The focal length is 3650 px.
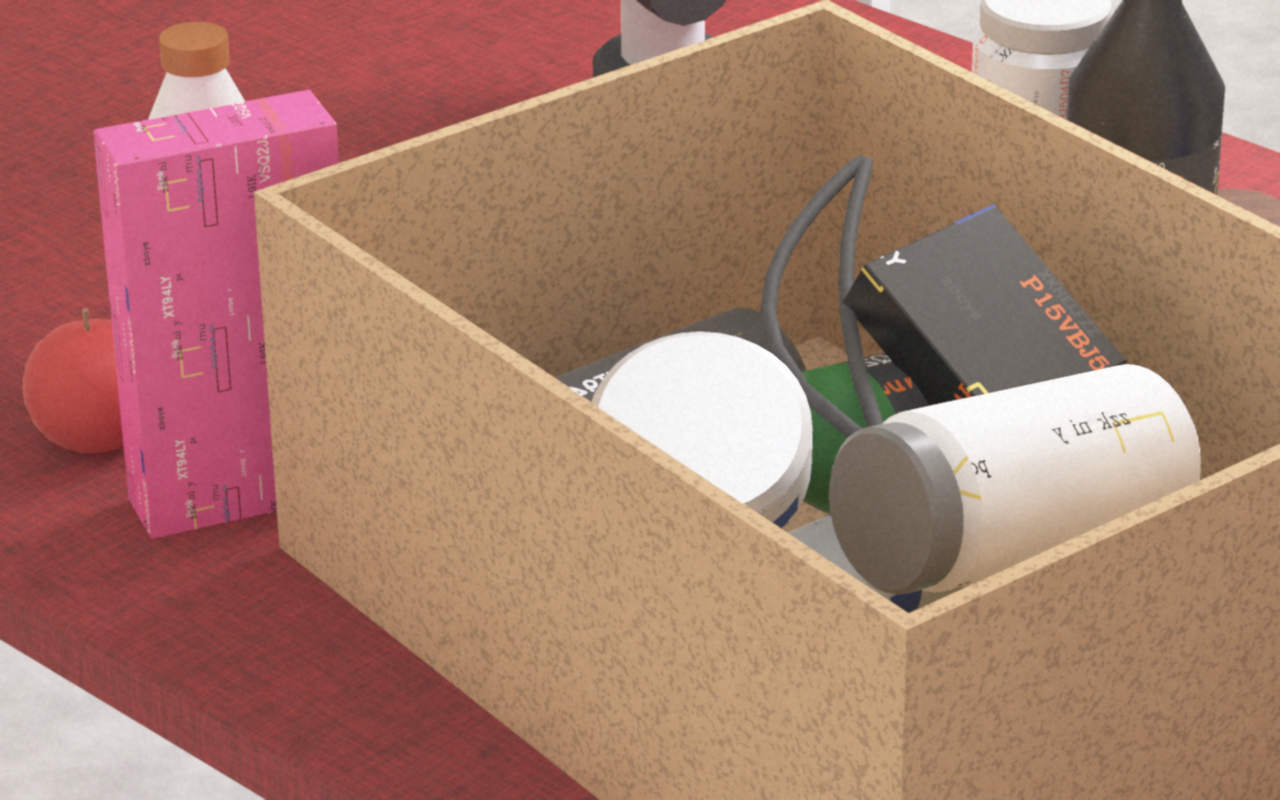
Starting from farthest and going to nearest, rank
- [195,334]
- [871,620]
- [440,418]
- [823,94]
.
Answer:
[823,94]
[195,334]
[440,418]
[871,620]

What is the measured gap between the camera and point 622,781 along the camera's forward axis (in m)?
1.380

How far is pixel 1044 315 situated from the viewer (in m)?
1.449

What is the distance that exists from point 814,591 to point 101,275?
636 millimetres

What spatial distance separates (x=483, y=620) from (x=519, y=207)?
0.209 m

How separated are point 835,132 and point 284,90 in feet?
1.356

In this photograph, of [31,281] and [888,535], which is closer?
[888,535]

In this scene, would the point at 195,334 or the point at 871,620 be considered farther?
the point at 195,334

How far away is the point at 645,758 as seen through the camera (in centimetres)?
136.0

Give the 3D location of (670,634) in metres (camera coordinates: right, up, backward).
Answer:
(0.011, -0.085, -1.317)

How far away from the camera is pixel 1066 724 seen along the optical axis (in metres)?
1.270

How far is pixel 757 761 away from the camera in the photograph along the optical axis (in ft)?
4.252

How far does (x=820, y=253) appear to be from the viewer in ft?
5.509

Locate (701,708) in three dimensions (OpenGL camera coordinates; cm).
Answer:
(2.2, -11.1, -131.6)

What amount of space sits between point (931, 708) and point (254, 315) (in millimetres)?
427

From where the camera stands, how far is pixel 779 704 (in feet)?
4.173

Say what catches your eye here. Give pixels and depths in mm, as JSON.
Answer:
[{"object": "box", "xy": [197, 299], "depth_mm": 1514}]

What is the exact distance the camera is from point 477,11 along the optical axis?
2028mm
